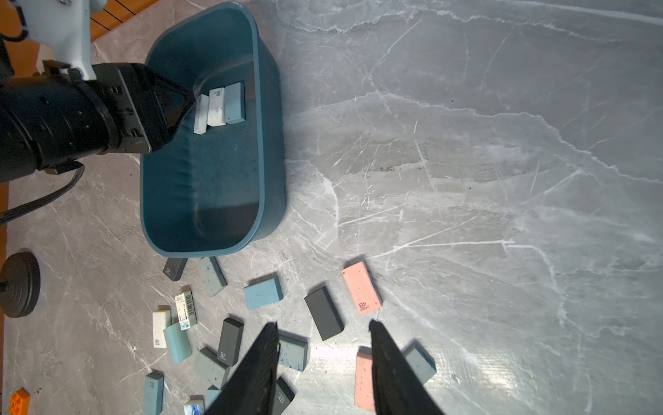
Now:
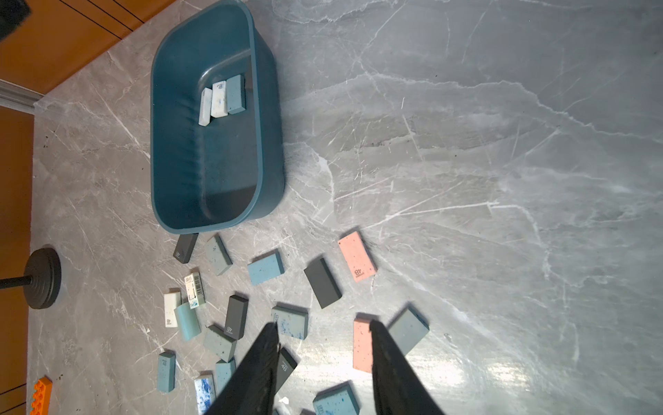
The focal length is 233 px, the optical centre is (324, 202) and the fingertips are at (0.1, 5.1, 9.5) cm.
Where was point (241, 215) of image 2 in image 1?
[242, 242]
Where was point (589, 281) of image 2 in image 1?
[606, 331]
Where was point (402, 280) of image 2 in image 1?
[409, 316]
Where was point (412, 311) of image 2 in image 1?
[419, 350]
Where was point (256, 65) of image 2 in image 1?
[259, 74]
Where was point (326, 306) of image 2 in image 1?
[327, 338]
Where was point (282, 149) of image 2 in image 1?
[284, 166]
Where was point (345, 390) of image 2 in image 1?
out of view
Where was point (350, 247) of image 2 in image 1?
[355, 278]
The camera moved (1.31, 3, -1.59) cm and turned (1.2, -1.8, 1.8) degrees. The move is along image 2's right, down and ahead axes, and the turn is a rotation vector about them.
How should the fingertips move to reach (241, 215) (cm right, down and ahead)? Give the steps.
Match in image 1: (242, 242)
Lens distortion: small
With the camera's turn undone = (242, 242) rotated by (-1.2, 1.8, -1.8) degrees = (251, 249)
Shift in y = 249 - 215 = 34 px
Pixels from centre = 249 - 202 = 47 px
Depth = (focal length × move down - pixels from centre × move ahead) / shift = (233 × 3 - 47 × (-1.59)) / 34 = (699 - (-74.73)) / 34 = 773.73 / 34 = 22.8 cm
Right of the camera = (x - centre x) × depth / focal length = (241 - 324) × 22.8 / 233 = -8.1 cm
Down from the camera = (y - centre y) × depth / focal length = (215 - 202) × 22.8 / 233 = 1.3 cm
Offset = (right, down, depth) - fingertips = (-8.1, 1.3, 22.8) - (0.1, 5.1, 9.5) = (-8.2, -3.8, 13.3) cm
If I closed now, would that point be between the fingertips? no
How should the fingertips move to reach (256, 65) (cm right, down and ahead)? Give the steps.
Match in image 1: (259, 74)
Lens distortion: small, but non-square pixels can throw off triangulation
Estimated depth ≈ 24.1 cm
Right of the camera ≈ -7.0 cm
Down from the camera ≈ -13.2 cm
Offset = (right, down, depth) - fingertips = (-7.0, -13.2, 24.1) - (0.1, 5.1, 9.5) = (-7.1, -18.3, 14.6) cm
If I closed now, would that point be between the fingertips? no
